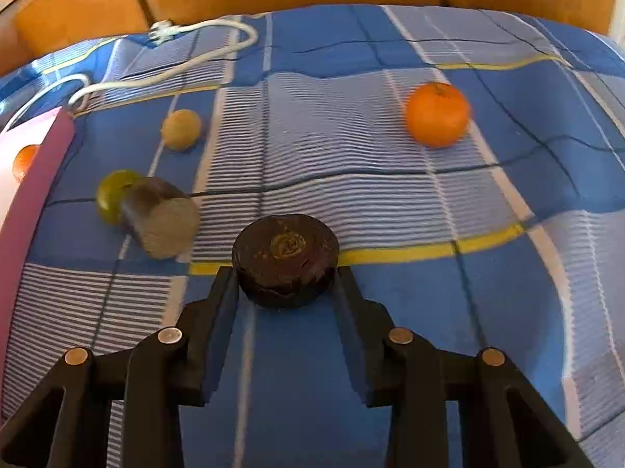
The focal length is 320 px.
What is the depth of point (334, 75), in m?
0.231
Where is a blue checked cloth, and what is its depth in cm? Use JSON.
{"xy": [549, 238], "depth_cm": 10.5}
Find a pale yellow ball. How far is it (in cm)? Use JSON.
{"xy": [182, 126], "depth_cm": 20.0}
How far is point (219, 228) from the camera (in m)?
0.159
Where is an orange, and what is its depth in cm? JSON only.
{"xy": [436, 107], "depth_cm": 15.2}
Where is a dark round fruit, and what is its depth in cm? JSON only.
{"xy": [283, 257], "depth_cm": 11.6}
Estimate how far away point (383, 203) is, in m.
0.152
